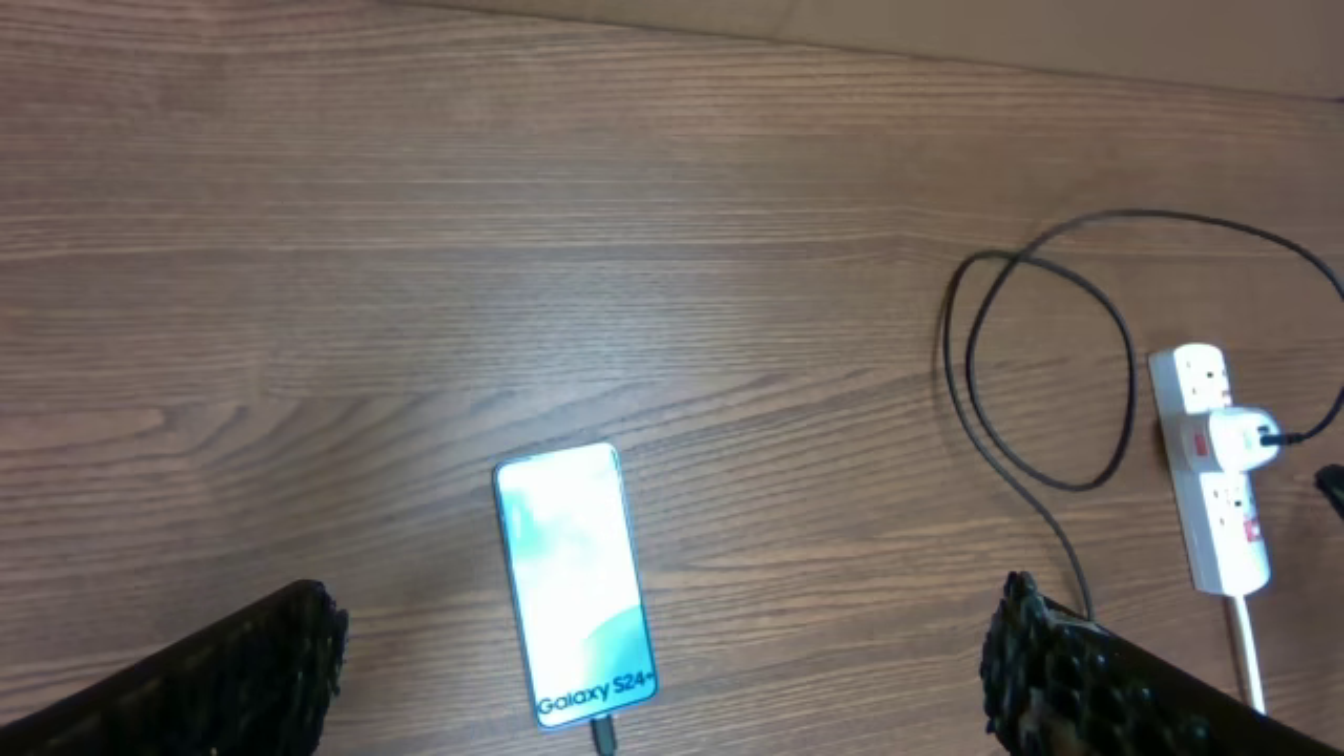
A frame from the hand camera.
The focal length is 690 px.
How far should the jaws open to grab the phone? 7.4cm
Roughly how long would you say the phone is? 15.8cm
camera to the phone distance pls 41.5cm
